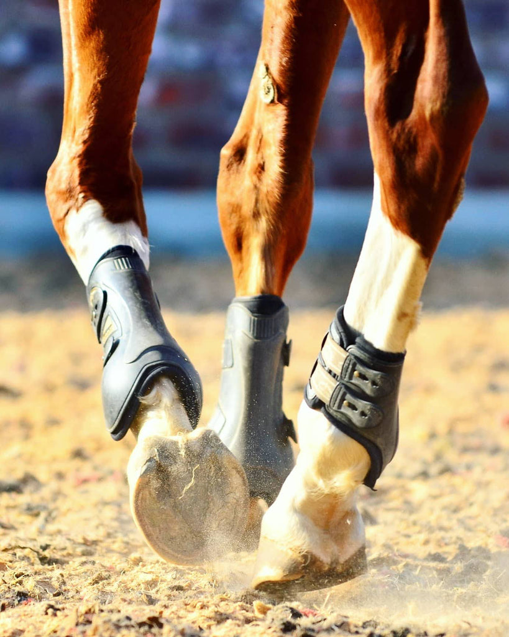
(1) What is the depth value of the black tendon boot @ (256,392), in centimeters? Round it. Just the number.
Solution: 149
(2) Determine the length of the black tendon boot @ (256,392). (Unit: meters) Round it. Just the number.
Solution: 0.22
